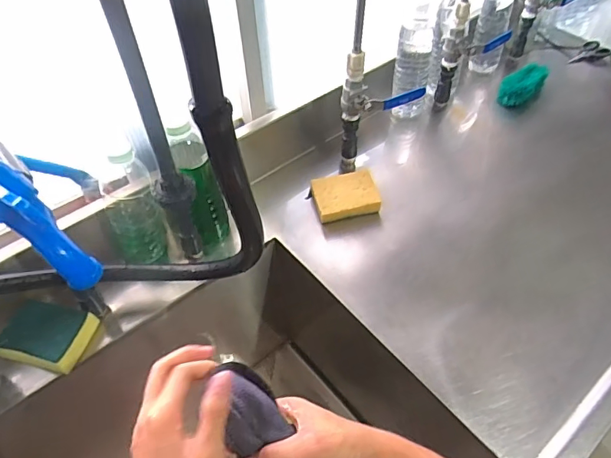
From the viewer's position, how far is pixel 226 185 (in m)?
0.353

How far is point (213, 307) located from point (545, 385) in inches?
25.82

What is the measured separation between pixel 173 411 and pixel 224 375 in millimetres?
48

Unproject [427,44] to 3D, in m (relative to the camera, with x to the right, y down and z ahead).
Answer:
(0.207, -0.312, 0.787)

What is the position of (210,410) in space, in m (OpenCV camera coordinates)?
(-0.070, 0.135, 0.350)

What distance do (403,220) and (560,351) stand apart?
0.287 metres

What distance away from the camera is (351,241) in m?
0.721

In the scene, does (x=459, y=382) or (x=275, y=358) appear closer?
(x=459, y=382)

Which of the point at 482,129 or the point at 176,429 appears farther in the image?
the point at 482,129

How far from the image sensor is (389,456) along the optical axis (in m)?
0.385

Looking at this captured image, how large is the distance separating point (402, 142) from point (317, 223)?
0.313 m

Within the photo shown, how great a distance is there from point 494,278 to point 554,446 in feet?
0.756

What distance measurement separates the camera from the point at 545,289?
646 millimetres

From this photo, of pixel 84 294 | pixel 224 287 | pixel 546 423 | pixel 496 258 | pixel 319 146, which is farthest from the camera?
pixel 224 287

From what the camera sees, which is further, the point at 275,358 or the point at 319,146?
the point at 275,358

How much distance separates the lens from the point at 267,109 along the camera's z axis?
80.1 centimetres

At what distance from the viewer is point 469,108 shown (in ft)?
3.468

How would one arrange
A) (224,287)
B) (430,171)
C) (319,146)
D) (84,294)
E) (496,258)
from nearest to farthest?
(84,294) < (496,258) < (319,146) < (430,171) < (224,287)

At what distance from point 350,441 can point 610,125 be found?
0.914 meters

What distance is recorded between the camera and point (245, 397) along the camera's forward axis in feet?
1.251

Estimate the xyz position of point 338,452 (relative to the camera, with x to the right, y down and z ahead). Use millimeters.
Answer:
(27, 179, 369)

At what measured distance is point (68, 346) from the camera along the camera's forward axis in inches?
22.37

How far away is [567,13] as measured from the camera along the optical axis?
1232 millimetres
